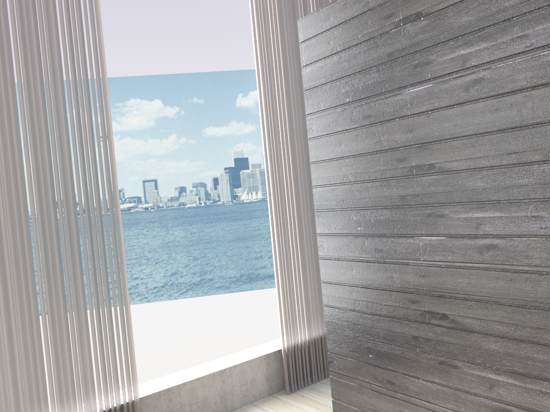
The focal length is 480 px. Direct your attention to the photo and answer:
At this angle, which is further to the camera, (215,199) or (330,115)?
(215,199)

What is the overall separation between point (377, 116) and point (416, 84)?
23cm

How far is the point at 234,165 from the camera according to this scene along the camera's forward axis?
104ft

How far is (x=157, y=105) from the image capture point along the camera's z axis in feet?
101

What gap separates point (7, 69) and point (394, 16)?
1685 millimetres

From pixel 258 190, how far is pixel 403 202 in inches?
1173

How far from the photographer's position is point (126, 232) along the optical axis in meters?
30.7

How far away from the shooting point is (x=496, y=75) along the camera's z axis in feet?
5.60

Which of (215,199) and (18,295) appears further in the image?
(215,199)

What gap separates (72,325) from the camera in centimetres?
219

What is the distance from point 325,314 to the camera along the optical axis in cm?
253

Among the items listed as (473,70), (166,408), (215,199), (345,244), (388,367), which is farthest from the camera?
(215,199)

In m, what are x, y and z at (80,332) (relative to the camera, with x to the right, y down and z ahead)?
(-0.91, 0.60, 2.24)

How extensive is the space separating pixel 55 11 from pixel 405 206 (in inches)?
72.5

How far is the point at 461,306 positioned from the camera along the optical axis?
189cm

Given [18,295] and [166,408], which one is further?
[166,408]

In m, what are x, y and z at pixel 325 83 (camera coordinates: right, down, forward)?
(0.25, -0.61, 2.38)

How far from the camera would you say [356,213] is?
229 centimetres

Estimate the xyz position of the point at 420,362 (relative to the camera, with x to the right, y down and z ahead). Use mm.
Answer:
(634, 683, 2070)

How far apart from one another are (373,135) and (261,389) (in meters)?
1.71

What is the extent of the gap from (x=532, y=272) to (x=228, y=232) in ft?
99.1

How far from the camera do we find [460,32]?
1.80 metres

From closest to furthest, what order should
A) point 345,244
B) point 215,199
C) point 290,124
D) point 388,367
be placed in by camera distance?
1. point 388,367
2. point 345,244
3. point 290,124
4. point 215,199
